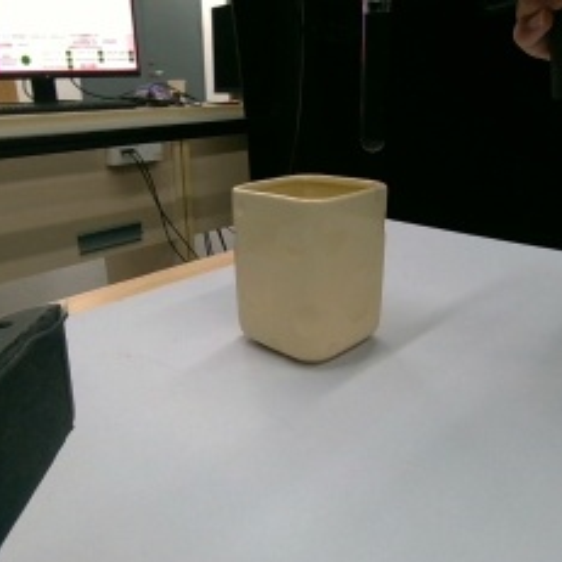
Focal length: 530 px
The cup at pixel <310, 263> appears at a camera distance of 31.4 cm.
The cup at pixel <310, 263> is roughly 9.8 cm across.
